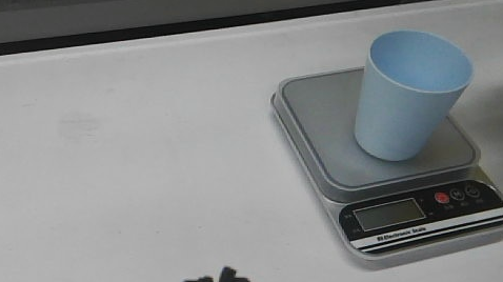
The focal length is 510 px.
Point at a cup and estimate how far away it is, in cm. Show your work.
Location: (408, 96)
Edges: (365, 67), (442, 120)
Size in pixels = sqrt((442 - 365)**2 + (120 - 67)**2) = 93 px
True size ~ 7.0 cm
Distance from the camera = focal length * true size / size in pixels = 510 * 7.0 / 93 = 38.4 cm
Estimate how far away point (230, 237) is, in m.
0.421
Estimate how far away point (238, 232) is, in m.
0.424
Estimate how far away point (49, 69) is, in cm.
55.4
